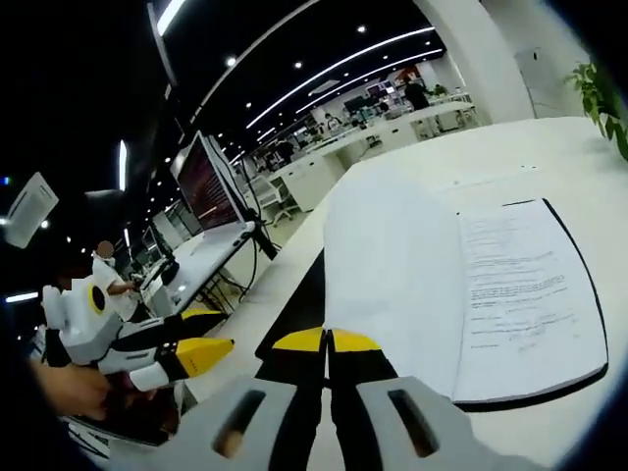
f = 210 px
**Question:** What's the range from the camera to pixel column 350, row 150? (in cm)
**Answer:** 318.0 cm.

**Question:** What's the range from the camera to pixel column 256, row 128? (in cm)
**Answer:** 507.0 cm.

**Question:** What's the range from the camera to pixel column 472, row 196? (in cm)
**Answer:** 33.2 cm.

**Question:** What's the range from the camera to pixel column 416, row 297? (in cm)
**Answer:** 23.2 cm.

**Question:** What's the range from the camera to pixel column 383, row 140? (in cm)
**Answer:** 203.9 cm.

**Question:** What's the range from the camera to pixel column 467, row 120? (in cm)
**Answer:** 294.4 cm.

